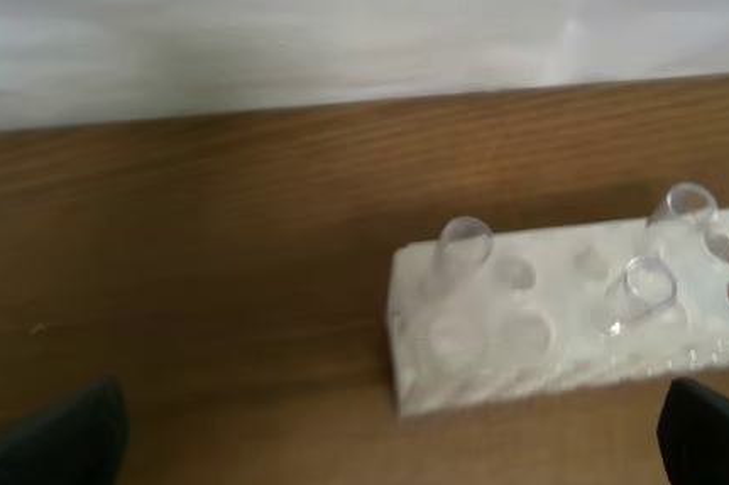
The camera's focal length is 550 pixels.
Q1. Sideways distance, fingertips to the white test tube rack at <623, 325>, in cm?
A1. 9 cm right

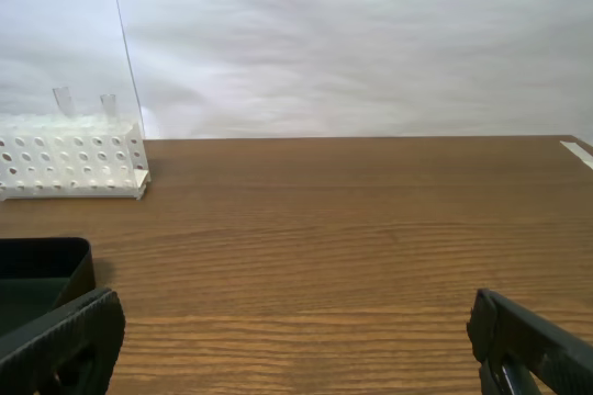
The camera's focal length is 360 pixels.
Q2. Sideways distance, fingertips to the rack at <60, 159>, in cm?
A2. 30 cm left

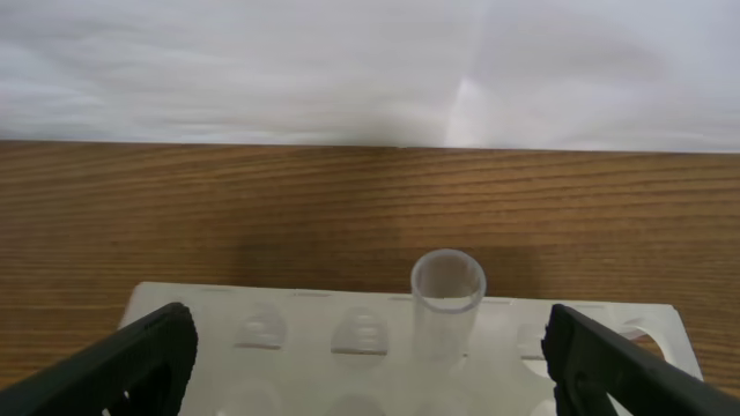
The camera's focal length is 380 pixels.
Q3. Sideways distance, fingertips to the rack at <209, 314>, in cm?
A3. 5 cm left

